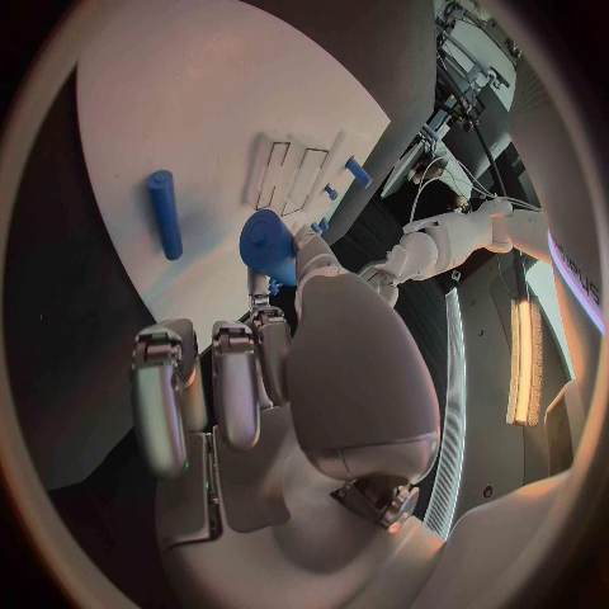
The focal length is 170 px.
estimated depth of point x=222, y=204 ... 0.119 m.
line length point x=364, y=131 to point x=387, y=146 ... 0.208 m.
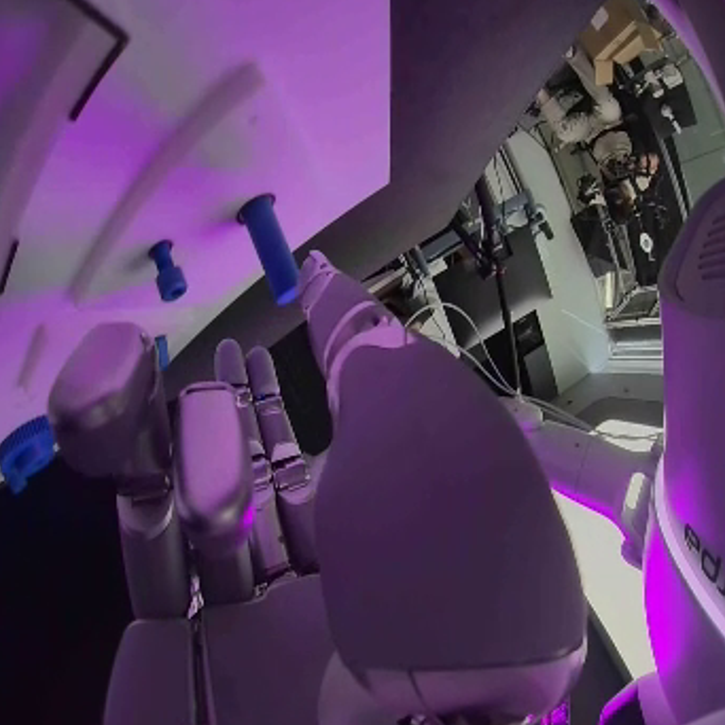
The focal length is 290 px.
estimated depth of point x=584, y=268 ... 2.518 m.
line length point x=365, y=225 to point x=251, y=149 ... 0.225 m.
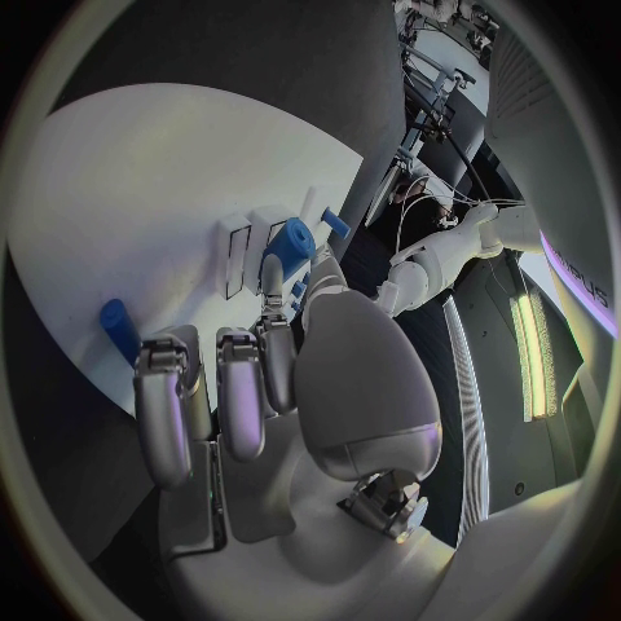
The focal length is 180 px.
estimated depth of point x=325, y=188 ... 0.195 m.
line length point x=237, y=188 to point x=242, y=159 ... 0.015 m.
